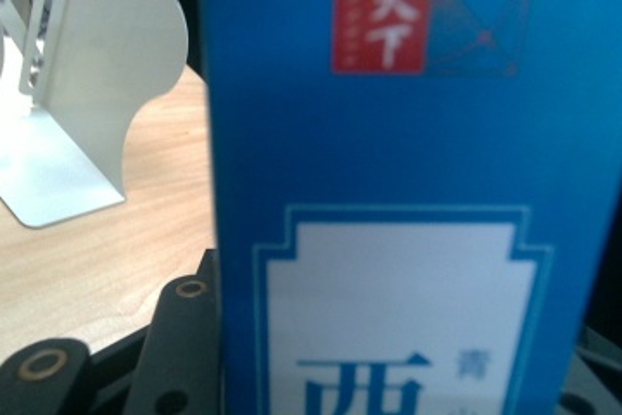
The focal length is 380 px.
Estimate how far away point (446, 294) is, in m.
0.051
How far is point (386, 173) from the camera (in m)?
0.046
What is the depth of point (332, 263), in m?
0.051
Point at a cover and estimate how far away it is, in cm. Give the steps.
Position in the image: (413, 215)
Edge pixels: (216, 207), (614, 207)
Apparent size = 614 - 216 = 398 px
Actual size ≈ 5.0 cm
Distance = focal length × actual size / apparent size = 380 × 5.0 / 398 = 4.8 cm
